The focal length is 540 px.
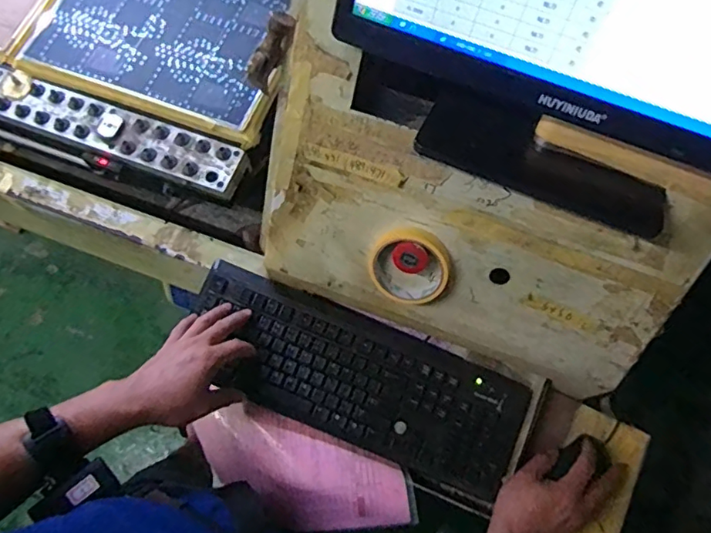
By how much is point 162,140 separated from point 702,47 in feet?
2.290

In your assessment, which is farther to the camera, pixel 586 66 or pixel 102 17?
pixel 102 17

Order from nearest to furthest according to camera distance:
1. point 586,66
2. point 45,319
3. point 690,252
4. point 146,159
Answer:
1. point 586,66
2. point 690,252
3. point 146,159
4. point 45,319

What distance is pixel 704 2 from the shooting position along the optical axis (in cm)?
39.0

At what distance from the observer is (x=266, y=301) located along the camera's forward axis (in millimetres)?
706

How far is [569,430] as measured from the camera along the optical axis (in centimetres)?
71.6

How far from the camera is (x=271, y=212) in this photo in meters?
0.643

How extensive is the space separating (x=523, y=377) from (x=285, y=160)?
415mm

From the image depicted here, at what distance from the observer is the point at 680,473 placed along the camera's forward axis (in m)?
1.605

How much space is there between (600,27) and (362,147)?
242 millimetres

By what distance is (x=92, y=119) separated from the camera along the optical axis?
839mm

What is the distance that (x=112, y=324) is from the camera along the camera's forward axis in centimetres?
173.0

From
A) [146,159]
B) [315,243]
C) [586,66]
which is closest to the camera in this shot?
[586,66]

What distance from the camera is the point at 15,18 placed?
900 millimetres

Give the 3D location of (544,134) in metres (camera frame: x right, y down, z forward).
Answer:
(0.179, -0.126, 0.513)

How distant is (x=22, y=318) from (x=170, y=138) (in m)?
1.255

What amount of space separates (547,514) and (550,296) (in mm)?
247

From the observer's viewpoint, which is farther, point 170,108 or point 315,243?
point 170,108

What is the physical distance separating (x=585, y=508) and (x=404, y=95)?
51.3 cm

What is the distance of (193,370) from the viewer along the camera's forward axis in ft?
1.900

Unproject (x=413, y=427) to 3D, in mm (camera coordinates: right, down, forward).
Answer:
(74, 205, 684)

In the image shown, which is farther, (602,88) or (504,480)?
(504,480)

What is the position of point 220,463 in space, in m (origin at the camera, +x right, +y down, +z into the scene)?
(-0.178, 0.259, 0.710)
